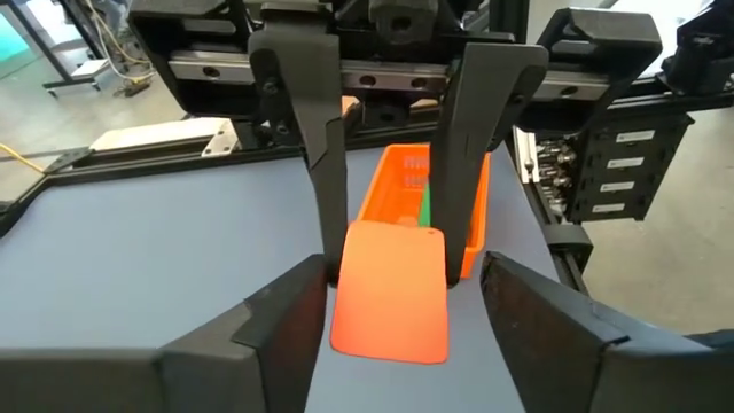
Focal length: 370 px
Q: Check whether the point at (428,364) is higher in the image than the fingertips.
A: No.
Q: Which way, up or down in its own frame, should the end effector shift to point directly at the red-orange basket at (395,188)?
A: Down.
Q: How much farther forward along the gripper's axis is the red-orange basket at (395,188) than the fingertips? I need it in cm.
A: 31.9 centimeters.
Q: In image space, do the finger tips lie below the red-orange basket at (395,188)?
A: Yes.
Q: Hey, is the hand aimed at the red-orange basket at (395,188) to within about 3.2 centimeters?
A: No.
